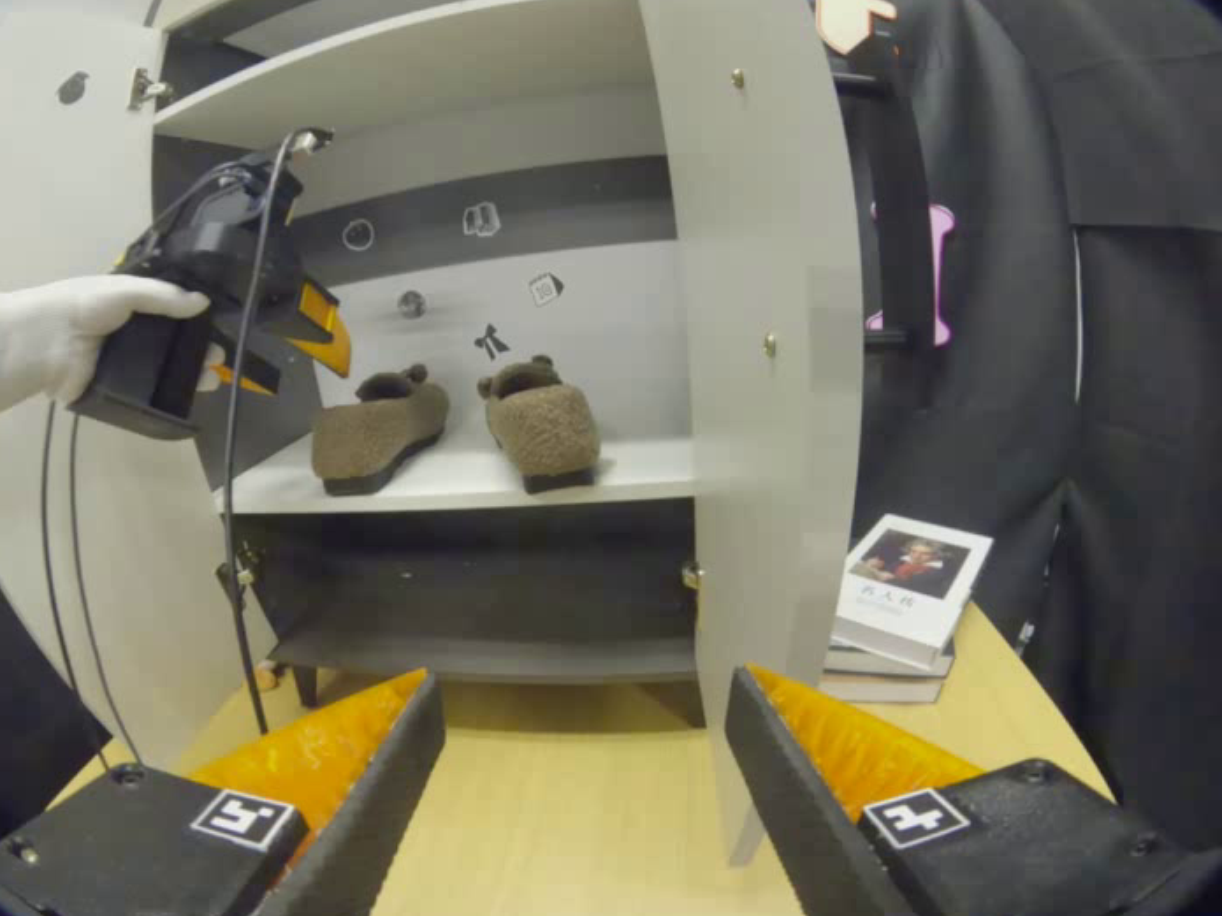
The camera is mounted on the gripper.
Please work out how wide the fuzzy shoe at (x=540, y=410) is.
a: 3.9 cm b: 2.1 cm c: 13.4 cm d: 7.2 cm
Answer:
d
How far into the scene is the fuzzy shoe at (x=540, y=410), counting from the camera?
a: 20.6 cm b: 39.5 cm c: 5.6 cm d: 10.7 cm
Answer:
b
